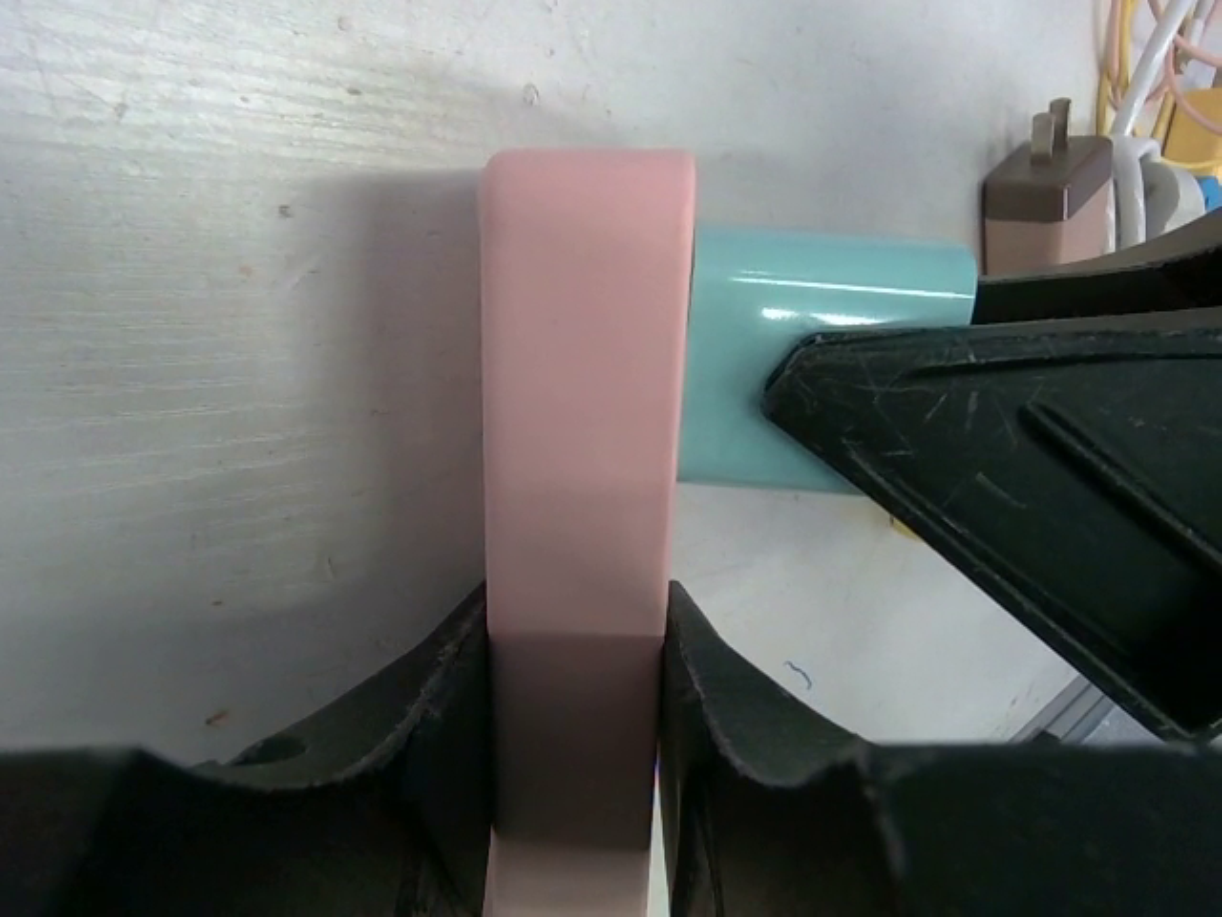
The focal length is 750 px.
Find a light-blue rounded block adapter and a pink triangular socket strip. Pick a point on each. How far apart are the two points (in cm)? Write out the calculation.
Light-blue rounded block adapter: at (766, 287), depth: about 10.7 cm
Pink triangular socket strip: at (583, 228), depth: about 9.1 cm
Offset in the image plane: about 2.6 cm
Depth offset = 10.7 - 9.1 = 1.6 cm
Total distance = sqrt(offset in the image plane^2 + depth offset^2) = sqrt(2.6^2 + 1.6^2) = 3.1 cm
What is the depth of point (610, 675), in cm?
11.1
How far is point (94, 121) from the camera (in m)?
0.09
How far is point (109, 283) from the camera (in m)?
0.10
